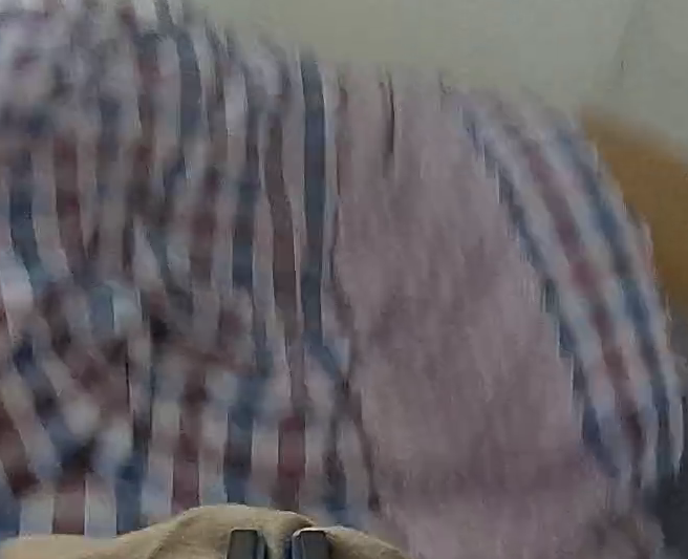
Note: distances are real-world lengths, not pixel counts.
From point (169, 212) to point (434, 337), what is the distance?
29.8 cm

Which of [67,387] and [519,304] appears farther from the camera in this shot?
[519,304]

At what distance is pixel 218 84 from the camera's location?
0.711m

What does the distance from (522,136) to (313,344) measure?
359 mm

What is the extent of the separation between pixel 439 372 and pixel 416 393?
0.034 meters

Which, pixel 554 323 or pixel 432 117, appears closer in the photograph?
pixel 554 323

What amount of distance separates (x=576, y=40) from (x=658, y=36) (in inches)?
7.18

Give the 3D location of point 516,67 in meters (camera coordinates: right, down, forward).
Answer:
(0.348, -0.430, 1.222)

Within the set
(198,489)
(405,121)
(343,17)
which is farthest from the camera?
(343,17)

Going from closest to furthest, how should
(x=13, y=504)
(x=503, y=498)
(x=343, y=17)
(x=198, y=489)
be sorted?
(x=13, y=504) → (x=198, y=489) → (x=503, y=498) → (x=343, y=17)

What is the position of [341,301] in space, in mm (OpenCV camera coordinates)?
(-3, 23, 690)

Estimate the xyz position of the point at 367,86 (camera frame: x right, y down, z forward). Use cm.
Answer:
(3.5, -26.0, 84.5)

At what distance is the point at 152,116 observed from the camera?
2.120ft

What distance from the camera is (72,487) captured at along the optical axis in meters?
0.451

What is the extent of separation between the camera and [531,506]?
1.970 ft

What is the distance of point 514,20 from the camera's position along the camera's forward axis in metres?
1.174

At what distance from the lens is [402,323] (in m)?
0.680

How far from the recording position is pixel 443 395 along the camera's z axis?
64.1cm

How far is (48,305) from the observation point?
51.0 cm

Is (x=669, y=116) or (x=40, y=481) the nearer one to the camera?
(x=40, y=481)

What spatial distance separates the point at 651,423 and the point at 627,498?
8.7cm

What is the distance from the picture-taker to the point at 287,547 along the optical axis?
11.7 cm

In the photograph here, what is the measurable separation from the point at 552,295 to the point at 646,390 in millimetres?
139
